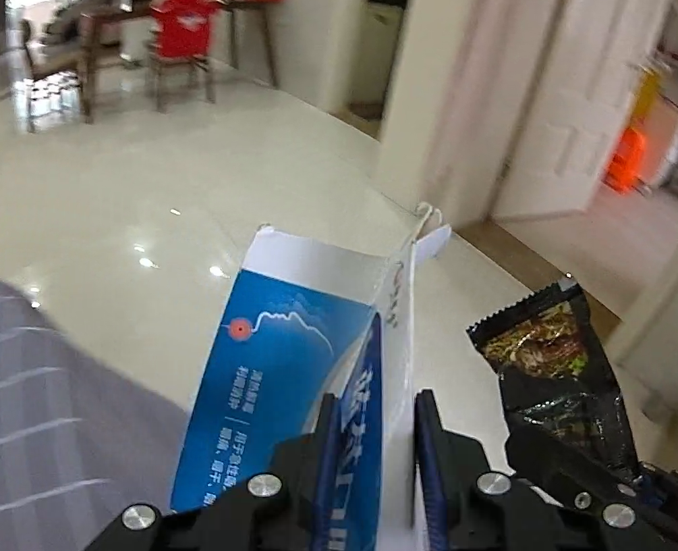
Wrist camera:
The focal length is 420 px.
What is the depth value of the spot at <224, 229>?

Depth: 1.5 metres.

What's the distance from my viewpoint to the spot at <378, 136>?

Roughly 2.4 metres.

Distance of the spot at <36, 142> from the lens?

2.0 metres, roughly.

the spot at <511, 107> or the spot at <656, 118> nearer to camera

The spot at <511, 107> sits closer.

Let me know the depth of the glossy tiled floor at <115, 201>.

1.6 metres from the camera.

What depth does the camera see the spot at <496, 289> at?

1.4 metres, roughly.

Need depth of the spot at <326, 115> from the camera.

Looks like 2.6 metres.

